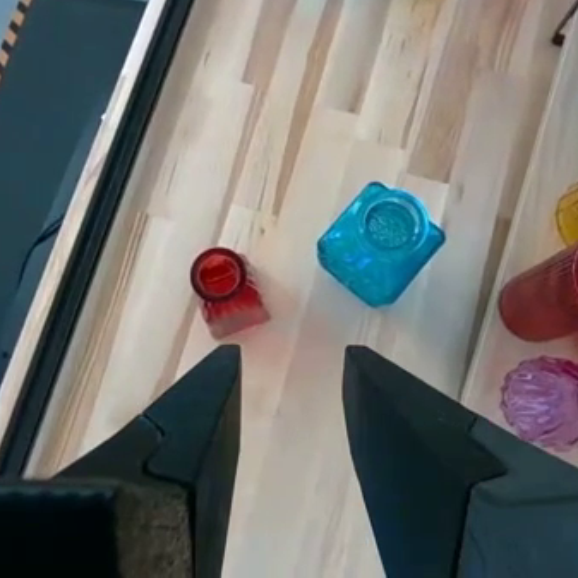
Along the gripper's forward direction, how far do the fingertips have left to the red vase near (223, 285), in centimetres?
Estimated 24.4 cm.
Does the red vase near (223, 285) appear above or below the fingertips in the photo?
In the photo, the red vase near (223, 285) is above the fingertips.
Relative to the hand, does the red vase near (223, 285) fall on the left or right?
From what I can see, left.
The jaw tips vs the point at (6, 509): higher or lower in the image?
The jaw tips are higher in the image.
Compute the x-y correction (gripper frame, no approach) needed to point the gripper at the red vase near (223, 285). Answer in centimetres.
It's 2.7 cm to the left and 7.6 cm down.
